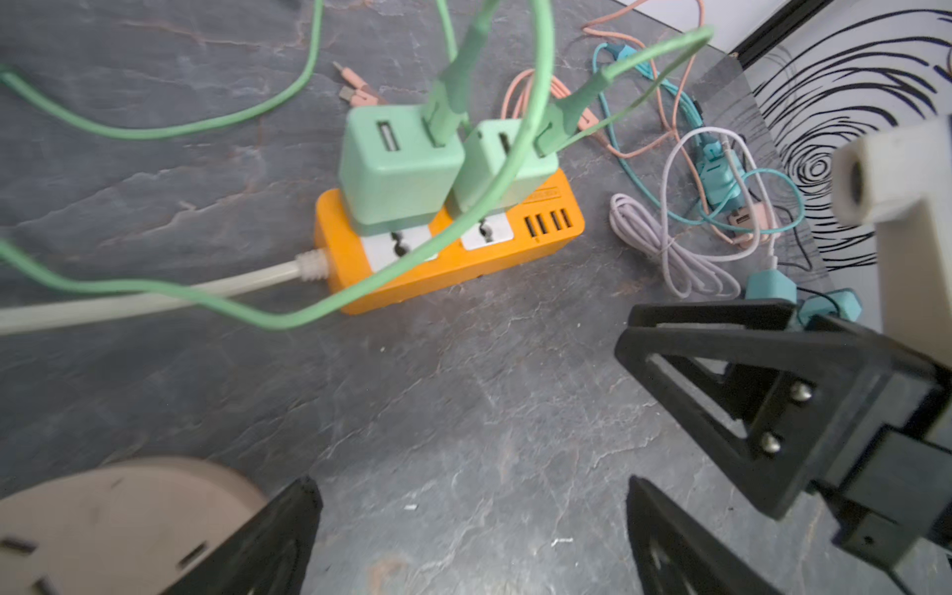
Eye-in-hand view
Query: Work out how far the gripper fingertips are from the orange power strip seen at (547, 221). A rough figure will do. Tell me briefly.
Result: It's 16 cm.
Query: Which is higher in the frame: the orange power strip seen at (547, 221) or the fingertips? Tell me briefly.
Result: The orange power strip seen at (547, 221) is higher in the frame.
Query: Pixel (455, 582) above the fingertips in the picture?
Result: No.
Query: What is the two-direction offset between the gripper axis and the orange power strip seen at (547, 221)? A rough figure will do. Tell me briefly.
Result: Shift 5 cm to the right and 4 cm up.
